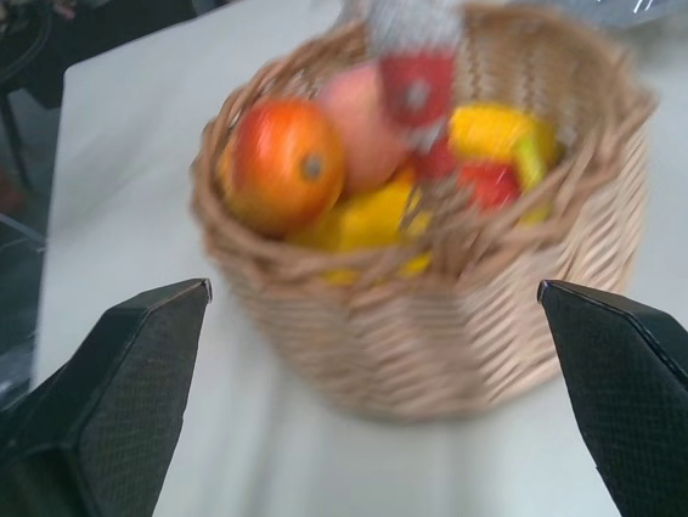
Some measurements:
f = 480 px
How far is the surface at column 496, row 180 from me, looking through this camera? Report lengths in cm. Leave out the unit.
25.3
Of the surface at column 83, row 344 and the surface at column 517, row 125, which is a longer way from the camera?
surface at column 517, row 125
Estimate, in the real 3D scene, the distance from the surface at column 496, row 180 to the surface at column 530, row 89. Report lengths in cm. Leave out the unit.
6.9
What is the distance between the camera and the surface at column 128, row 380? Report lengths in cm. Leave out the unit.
6.6
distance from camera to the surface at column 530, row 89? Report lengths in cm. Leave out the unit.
27.8
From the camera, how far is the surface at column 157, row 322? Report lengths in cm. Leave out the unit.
7.7
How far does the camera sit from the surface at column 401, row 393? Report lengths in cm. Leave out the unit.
20.8
